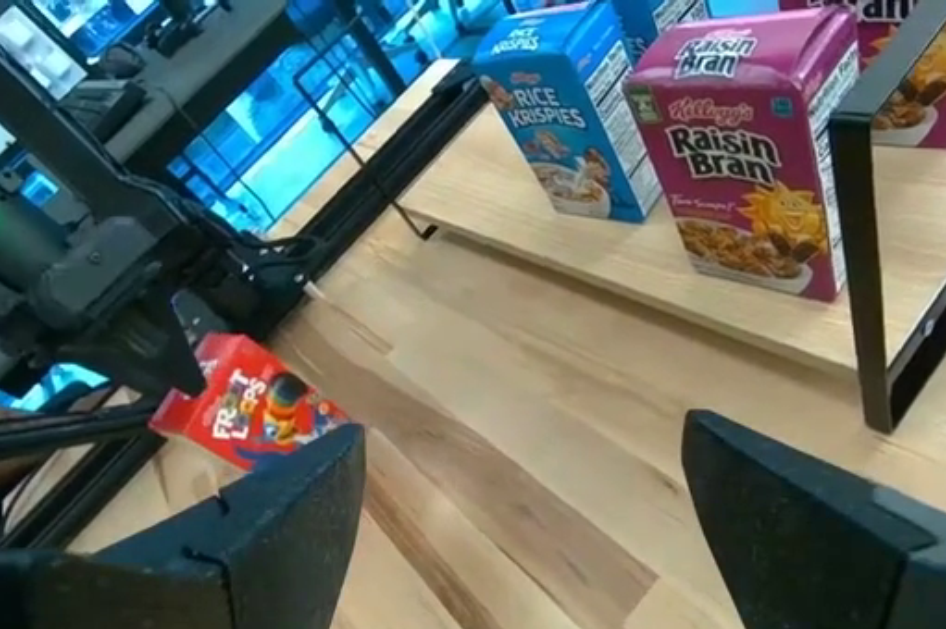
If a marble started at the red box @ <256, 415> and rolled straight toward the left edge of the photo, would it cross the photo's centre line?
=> No
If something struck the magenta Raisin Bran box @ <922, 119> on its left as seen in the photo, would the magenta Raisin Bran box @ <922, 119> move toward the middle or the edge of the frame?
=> The edge
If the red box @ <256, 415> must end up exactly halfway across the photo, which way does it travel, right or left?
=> Right
